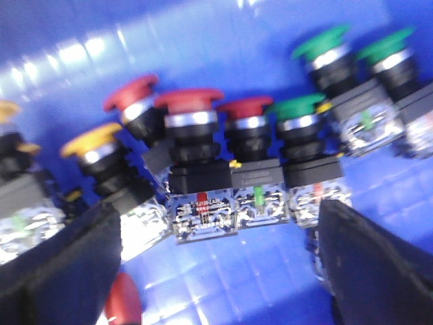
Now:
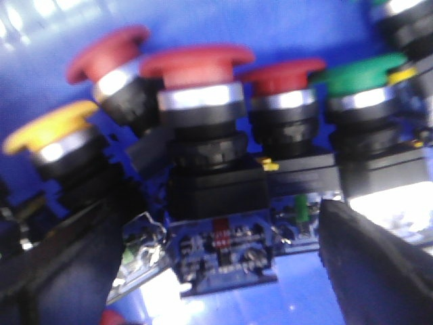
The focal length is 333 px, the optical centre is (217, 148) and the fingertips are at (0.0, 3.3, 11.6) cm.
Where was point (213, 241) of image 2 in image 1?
[197, 207]
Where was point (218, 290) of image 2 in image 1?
[200, 239]
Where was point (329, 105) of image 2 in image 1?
[277, 127]
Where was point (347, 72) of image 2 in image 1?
[287, 105]
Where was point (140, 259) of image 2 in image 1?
[149, 230]
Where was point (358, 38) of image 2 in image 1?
[298, 83]
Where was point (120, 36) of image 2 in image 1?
[140, 82]
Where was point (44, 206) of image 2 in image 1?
[80, 197]
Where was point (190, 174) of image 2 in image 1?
[182, 166]
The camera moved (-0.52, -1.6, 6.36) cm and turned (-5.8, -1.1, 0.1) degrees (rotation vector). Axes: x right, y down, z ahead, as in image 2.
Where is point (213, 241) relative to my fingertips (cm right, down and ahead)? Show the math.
Match in image 1: (197, 207)
Lens distortion: small
Without the rotation = (197, 207) rotated by (5.8, 1.1, -0.1) degrees = (204, 173)
Parallax in y = 173 - 241 = -68 px
Pixels from centre = 173 - 148 = 25 px
Depth = (focal length × move down - pixels from centre × move ahead) / parallax = (333 × (-1.6) - 25 × 6.36) / (-68) = (-532.8 - 159) / (-68) = -691.8 / (-68) = 10.2 cm
Right of the camera = (x - centre x) × depth / focal length = (213 - 217) × 10.2 / 333 = -0.1 cm
Down from the camera = (y - centre y) × depth / focal length = (241 - 148) × 10.2 / 333 = 2.8 cm
From the fingertips = (right, down, depth) - fingertips = (-0.1, 2.8, 10.2) - (0.0, 3.3, 11.6) = (-0.1, -0.5, -1.4) cm
Would the fingertips close on that exact spot? yes
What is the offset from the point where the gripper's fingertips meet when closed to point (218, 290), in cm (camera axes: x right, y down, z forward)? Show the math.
Match in image 1: (200, 239)
Lens distortion: small
Without the rotation = (200, 239) rotated by (5.8, 1.1, -0.1) degrees = (207, 204)
Parallax in y = 204 - 290 = -86 px
Pixels from centre = 204 - 148 = 56 px
Depth = (focal length × move down - pixels from centre × move ahead) / parallax = (333 × (-1.6) - 56 × 6.36) / (-86) = (-532.8 - 356.16) / (-86) = -888.96 / (-86) = 10.3 cm
Right of the camera = (x - centre x) × depth / focal length = (218 - 217) × 10.3 / 333 = 0.0 cm
Down from the camera = (y - centre y) × depth / focal length = (290 - 148) × 10.3 / 333 = 4.4 cm
From the fingertips = (right, down, depth) - fingertips = (0.0, 4.4, 10.3) - (0.0, 3.3, 11.6) = (0.0, 1.1, -1.3) cm
Would the fingertips close on that exact spot? yes
